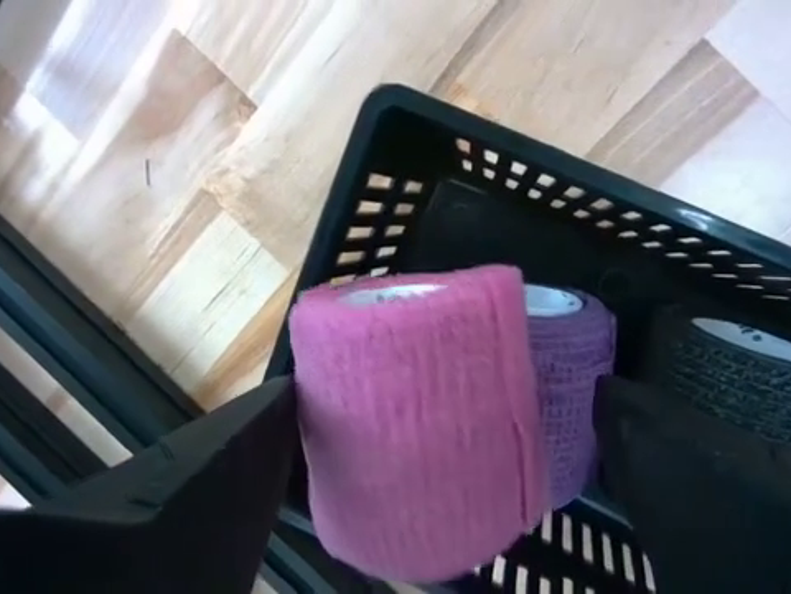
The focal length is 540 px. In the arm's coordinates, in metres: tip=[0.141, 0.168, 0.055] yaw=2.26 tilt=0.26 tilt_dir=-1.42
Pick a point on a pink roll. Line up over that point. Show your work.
Pink roll: pixel (421, 414)
Going straight down, the gripper lands at: (449, 395)
Gap right in the image: about -0.002 m
Gap up in the image: about 0.003 m
Image right, in the arm's axes = (cos(yaw), sin(yaw)) = (cos(2.26), sin(2.26)) = (-0.636, 0.772)
Image up, in the arm's axes = (-sin(yaw), cos(yaw)) = (-0.772, -0.636)
Move = gap right * image right + gap up * image up = -0.002 * (-0.636, 0.772) + 0.003 * (-0.772, -0.636) = (-0.001, -0.003) m
Goal = tip + move = (0.141, 0.168) + (-0.001, -0.003) = (0.140, 0.165) m
Distance to move = sqrt((-0.001)^2 + (-0.003)^2) = 0.003 m
Lined up before moving (within 0.02 m)? 0.003 < 0.02, so yes
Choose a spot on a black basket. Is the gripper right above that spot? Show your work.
Black basket: pixel (412, 198)
Going straight down, the gripper lands at: (449, 395)
Gap right in the image: about -0.019 m
Gap up in the image: about 0.038 m
Image right, in the arm's axes = (cos(yaw), sin(yaw)) = (cos(2.26), sin(2.26)) = (-0.636, 0.772)
Image up, in the arm's axes = (-sin(yaw), cos(yaw)) = (-0.772, -0.636)
Move = gap right * image right + gap up * image up = -0.019 * (-0.636, 0.772) + 0.038 * (-0.772, -0.636) = (-0.017, -0.039) m
Goal = tip + move = (0.141, 0.168) + (-0.017, -0.039) = (0.124, 0.129) m
Distance to move = sqrt((-0.017)^2 + (-0.039)^2) = 0.043 m
Lined up (within 0.02 m)? 0.043 >= 0.02, so no
